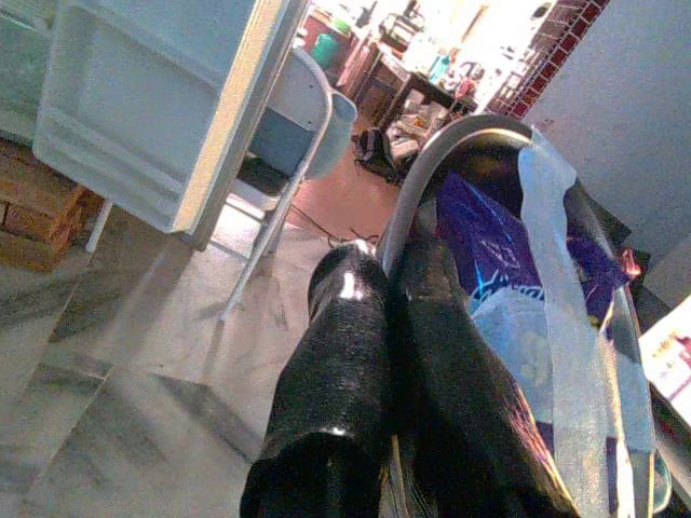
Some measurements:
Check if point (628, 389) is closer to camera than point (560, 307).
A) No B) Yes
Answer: A
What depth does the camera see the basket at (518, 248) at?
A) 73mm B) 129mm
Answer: B
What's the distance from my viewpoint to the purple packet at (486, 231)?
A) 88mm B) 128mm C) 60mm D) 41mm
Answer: B
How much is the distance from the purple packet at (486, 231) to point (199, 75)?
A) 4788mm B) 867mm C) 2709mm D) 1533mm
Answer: B
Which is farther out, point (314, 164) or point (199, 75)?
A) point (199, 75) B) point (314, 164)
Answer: B
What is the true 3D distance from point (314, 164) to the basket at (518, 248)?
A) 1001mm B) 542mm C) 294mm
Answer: A
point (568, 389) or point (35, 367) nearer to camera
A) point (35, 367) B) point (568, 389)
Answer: B
